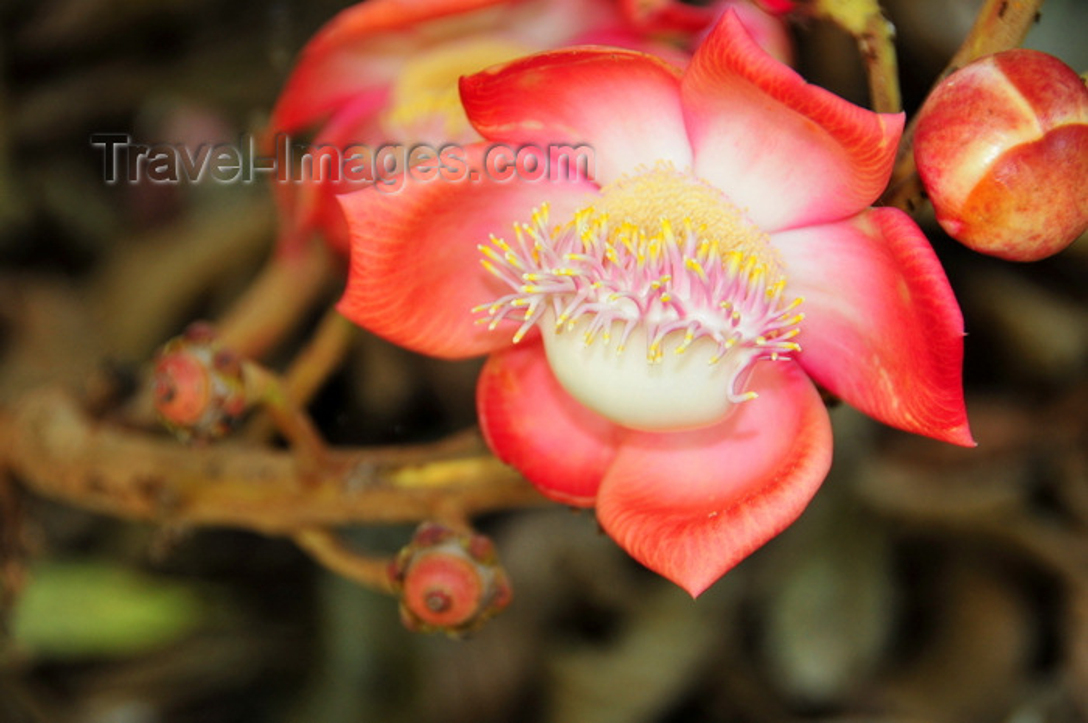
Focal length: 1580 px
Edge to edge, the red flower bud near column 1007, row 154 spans 2.6 cm.
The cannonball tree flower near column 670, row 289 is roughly 9.1 cm across.
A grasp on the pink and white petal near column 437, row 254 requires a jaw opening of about 4.0 cm.
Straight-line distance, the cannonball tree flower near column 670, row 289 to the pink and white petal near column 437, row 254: 3.6 cm.
